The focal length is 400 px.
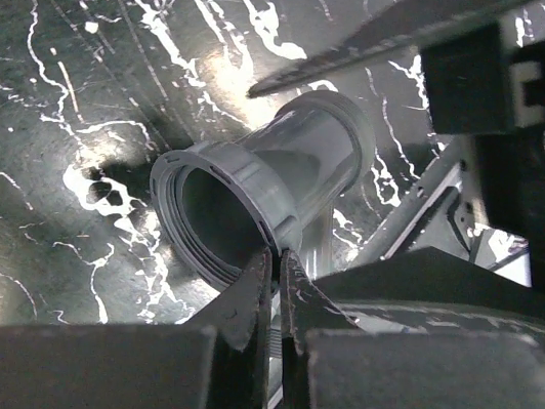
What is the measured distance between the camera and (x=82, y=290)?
0.242 m

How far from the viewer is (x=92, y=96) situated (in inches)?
9.38

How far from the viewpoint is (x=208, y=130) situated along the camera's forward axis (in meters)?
0.276

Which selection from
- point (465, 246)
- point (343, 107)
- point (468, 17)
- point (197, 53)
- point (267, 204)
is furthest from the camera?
point (465, 246)

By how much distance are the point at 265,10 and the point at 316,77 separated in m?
0.181

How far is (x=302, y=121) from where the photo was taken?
0.180 meters

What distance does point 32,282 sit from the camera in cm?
22.8

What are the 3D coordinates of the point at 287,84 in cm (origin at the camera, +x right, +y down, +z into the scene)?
(0.5, -4.4, 14.7)

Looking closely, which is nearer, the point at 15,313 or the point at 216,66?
the point at 15,313

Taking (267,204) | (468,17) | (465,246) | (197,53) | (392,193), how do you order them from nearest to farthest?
1. (468,17)
2. (267,204)
3. (197,53)
4. (392,193)
5. (465,246)

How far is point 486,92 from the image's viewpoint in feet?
0.462

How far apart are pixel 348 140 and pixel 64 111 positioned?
0.164 metres

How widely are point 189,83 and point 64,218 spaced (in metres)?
0.116

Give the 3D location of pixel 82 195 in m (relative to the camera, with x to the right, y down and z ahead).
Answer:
(-0.113, -0.006, 0.239)

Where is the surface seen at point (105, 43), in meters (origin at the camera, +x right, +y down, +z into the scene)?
(-0.100, -0.096, 0.240)

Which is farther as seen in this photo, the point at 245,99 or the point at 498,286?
the point at 245,99

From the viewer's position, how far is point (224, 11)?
0.277 m

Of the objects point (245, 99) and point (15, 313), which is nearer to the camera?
point (15, 313)

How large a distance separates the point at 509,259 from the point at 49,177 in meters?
0.490

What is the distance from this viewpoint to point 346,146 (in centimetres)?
18.4

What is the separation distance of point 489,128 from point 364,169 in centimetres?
6.1

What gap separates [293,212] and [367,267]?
6.0 centimetres

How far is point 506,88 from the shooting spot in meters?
0.133
